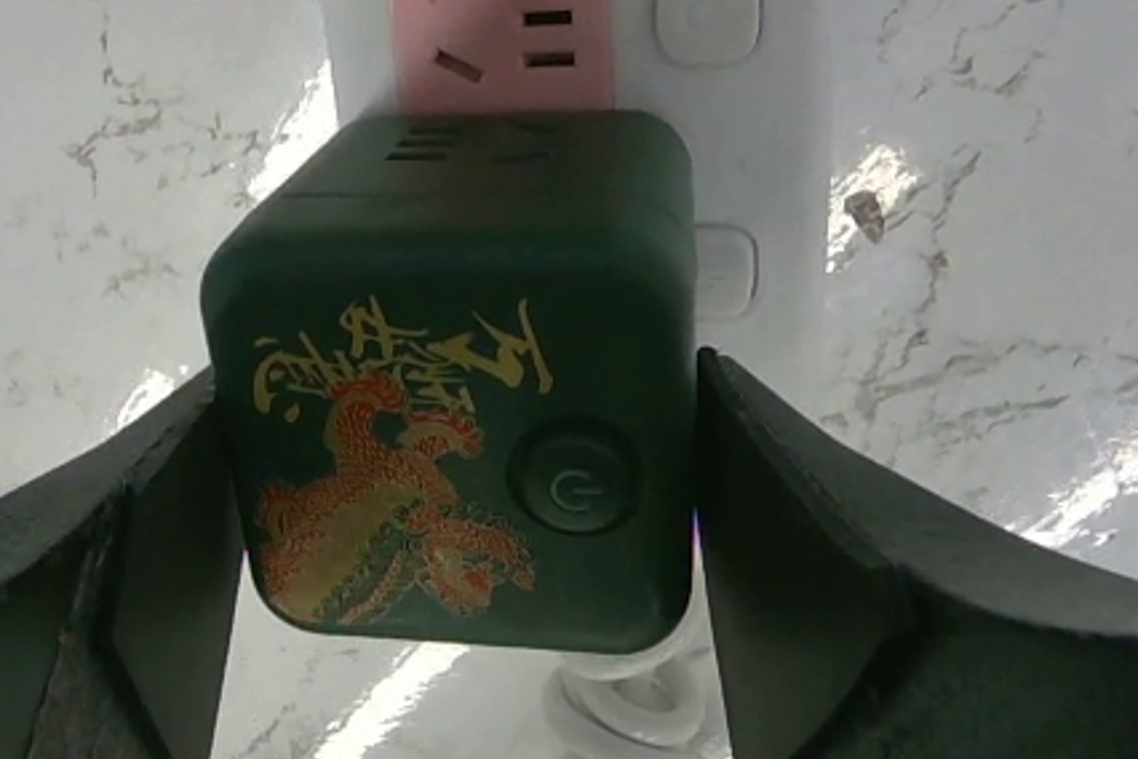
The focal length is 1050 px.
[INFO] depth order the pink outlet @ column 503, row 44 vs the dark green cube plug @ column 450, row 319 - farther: The pink outlet.
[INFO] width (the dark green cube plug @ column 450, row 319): 5.5 cm.
